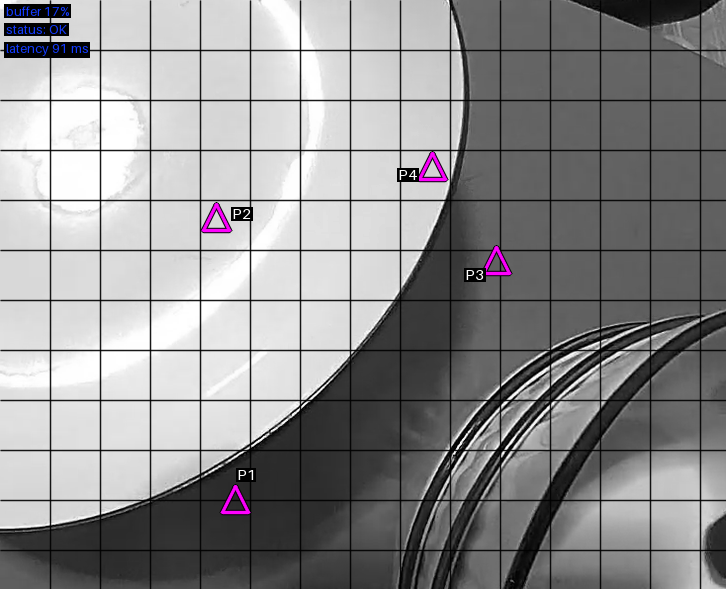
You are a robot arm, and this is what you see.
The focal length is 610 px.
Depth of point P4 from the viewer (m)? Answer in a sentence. The camera depth at point P4 is 0.117 m.
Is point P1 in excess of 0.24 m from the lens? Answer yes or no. no
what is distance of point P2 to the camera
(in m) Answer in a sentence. Point P2 is at a depth of 0.148 m.
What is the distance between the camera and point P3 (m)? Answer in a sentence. Point P3 lies at roughly 0.169 m from the camera.
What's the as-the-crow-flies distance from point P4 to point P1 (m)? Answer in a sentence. The actual distance between point P4 and point P1 is close to 0.092 m.
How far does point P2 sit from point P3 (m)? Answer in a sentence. Point P3 and point P2 sit about 0.077 m from each other.
